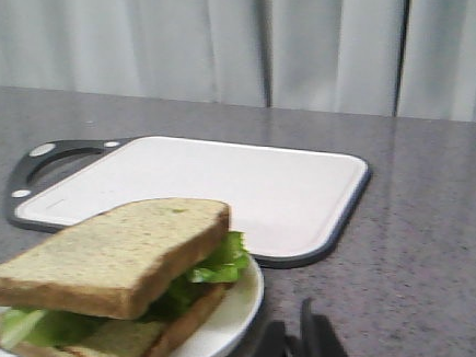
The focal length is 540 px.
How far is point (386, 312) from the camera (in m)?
0.374
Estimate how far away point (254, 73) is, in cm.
82.0
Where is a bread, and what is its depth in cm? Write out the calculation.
Location: (143, 242)
Edges: (24, 306), (229, 217)
Apparent size = √((229 − 24)² + (306 − 217)²) = 223 px
Real size ≈ 13.4 cm
Depth = focal length × real size ÷ apparent size = 540 × 13.4 ÷ 223 = 32.4 cm
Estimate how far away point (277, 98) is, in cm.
82.7
